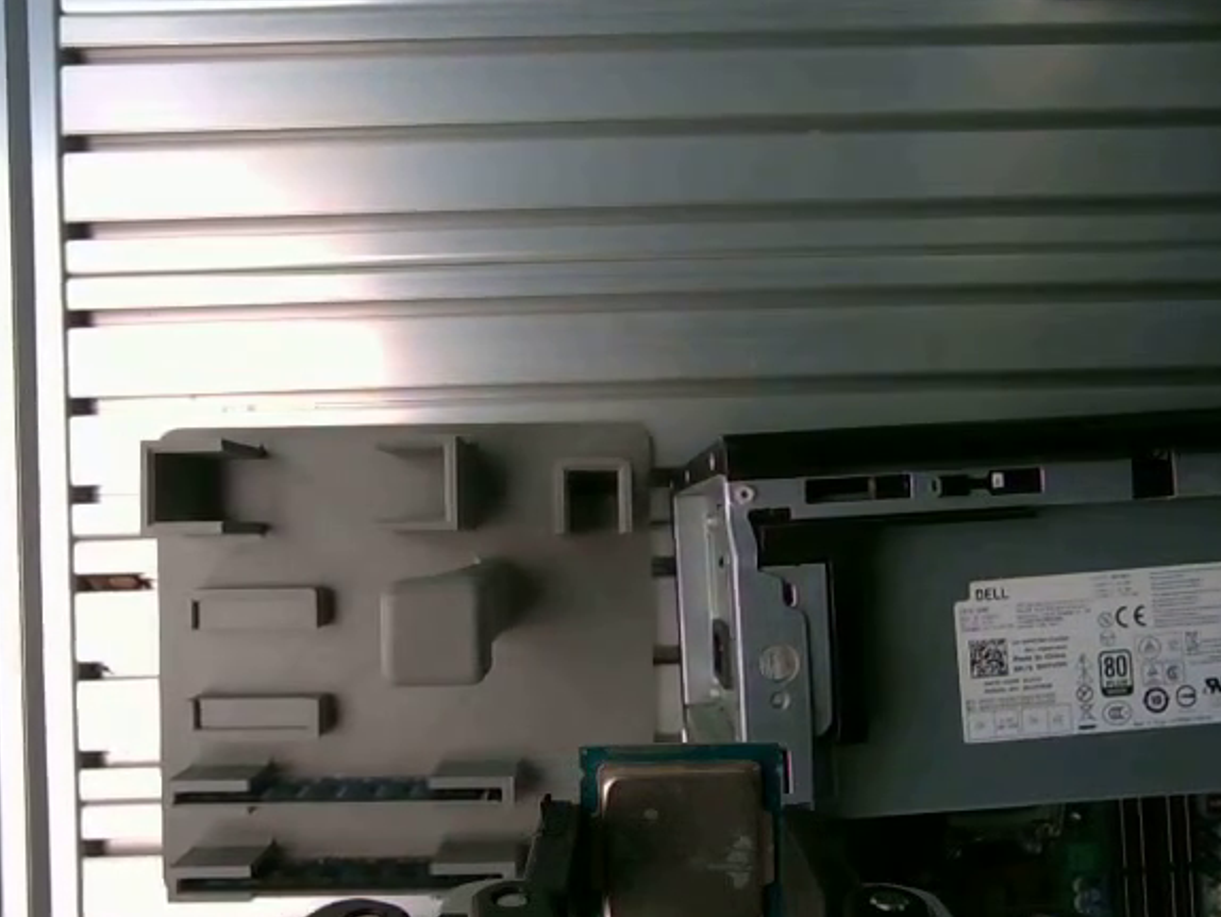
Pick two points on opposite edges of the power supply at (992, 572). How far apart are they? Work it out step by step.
True size ~ 10.1 cm
Edge pixels: (985, 423), (1004, 805)
Size in the image = sqrt((1004 - 985)**2 + (805 - 423)**2) = 382 px
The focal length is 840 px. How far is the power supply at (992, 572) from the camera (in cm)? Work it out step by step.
Distance = focal length * true size / size in the image = 840 * 10.1 / 382 = 22.2 cm
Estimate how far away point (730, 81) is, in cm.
38.0
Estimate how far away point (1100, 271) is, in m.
0.381
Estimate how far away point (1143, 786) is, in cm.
22.1
